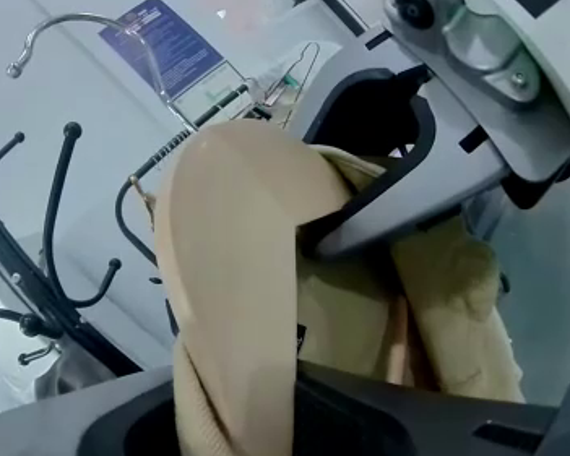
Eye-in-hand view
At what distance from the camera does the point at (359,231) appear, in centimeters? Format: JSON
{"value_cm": 11}
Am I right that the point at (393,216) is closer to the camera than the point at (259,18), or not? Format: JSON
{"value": true}
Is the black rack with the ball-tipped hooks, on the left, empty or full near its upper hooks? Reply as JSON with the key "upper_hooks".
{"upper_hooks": "empty"}
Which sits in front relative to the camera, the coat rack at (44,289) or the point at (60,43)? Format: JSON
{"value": "coat rack at (44,289)"}
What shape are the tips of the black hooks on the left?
The tips are rounded, like little balls.
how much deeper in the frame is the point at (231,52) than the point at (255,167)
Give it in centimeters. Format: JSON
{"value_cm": 77}
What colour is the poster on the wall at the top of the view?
Dark blue, with a pale lower part
